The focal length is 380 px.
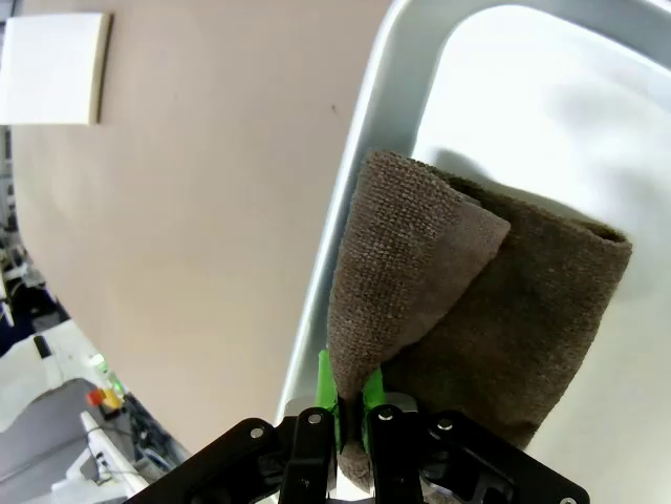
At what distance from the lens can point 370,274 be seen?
113 mm

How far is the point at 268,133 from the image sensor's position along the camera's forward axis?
0.19 metres

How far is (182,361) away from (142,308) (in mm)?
67

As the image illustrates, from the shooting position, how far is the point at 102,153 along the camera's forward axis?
30.1cm

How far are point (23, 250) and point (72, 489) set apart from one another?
165.9 centimetres

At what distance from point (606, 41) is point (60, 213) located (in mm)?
554

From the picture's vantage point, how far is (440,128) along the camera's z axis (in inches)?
5.61

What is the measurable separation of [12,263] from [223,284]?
7.237ft

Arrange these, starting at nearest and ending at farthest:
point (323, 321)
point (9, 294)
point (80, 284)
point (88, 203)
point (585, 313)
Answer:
point (585, 313) < point (323, 321) < point (88, 203) < point (80, 284) < point (9, 294)

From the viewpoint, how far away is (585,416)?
14.0 centimetres

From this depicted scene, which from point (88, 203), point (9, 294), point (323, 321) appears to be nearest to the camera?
point (323, 321)

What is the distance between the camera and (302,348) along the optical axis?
18.2cm

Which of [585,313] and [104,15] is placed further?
[104,15]

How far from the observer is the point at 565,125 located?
0.12 m

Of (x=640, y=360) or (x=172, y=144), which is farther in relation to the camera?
(x=172, y=144)

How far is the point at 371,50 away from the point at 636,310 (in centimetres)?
15.6

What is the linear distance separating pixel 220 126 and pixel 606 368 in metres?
0.24

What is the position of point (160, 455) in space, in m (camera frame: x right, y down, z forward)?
(-0.406, 0.453, 0.748)

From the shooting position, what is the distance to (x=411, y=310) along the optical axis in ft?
0.39

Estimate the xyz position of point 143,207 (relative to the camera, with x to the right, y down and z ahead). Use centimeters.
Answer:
(-15.4, -4.2, 28.0)

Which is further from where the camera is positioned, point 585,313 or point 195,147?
point 195,147

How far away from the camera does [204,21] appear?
195 millimetres

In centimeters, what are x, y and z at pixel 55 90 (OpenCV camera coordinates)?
(-25.7, -15.5, 25.9)
